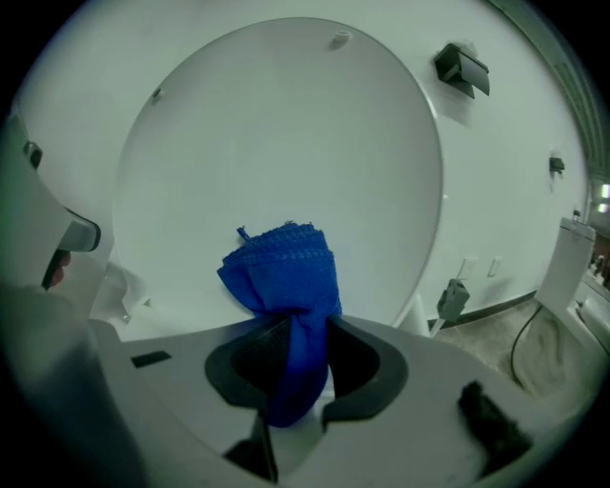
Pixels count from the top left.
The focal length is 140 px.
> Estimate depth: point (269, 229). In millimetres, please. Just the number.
133
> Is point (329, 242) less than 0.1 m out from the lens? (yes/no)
No.
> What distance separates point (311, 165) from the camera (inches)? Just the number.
5.2
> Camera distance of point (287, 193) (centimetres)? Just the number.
13.1
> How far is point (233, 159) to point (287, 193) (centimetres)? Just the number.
7.7
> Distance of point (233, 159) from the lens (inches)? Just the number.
5.3
